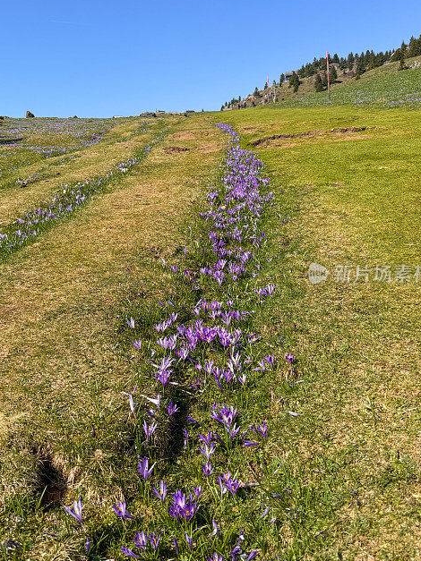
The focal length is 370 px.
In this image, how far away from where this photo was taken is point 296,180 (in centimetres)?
1051

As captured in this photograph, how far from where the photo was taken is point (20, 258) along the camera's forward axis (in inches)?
276

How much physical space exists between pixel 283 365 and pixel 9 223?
322 inches

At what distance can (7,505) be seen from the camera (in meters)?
2.67

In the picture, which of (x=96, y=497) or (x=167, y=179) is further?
(x=167, y=179)

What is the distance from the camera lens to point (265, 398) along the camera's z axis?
146 inches

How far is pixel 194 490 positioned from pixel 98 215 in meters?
7.68

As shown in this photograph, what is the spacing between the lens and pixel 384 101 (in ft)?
111

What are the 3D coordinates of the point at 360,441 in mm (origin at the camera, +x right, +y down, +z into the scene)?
(1216, 1308, 3062)

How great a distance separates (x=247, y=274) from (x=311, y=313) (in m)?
1.63

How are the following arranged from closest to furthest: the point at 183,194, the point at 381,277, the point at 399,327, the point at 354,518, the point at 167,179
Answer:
the point at 354,518 → the point at 399,327 → the point at 381,277 → the point at 183,194 → the point at 167,179

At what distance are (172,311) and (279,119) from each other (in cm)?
2790

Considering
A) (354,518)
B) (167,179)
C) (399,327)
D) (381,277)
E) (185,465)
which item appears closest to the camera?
(354,518)

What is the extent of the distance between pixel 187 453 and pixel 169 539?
0.77 m

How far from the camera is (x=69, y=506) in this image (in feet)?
9.00

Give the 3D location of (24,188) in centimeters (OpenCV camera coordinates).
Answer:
(-676, -336, 1296)

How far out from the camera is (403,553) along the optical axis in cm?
231

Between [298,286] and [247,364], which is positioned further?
[298,286]

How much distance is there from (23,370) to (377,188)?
799 centimetres

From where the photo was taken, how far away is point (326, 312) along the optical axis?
15.5ft

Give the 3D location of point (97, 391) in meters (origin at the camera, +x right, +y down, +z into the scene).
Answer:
(-1.14, 1.11, 3.64)

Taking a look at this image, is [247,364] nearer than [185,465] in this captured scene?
No

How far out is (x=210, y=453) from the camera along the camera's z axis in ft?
10.3
